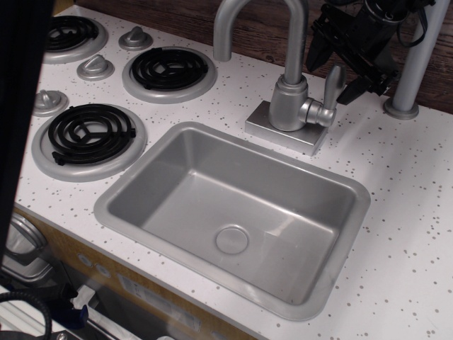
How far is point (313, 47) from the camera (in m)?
0.449
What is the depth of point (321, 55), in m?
0.464
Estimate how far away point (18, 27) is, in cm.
13.7
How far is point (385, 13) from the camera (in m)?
0.367
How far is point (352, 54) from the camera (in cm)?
43.3
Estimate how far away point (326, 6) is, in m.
0.428
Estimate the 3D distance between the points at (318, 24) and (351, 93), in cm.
7.8
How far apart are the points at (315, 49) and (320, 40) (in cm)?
1.3
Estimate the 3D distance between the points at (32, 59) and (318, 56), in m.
0.361
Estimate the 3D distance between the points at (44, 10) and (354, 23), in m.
0.324
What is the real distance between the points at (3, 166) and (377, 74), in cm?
35.8
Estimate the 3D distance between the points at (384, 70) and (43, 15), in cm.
34.2
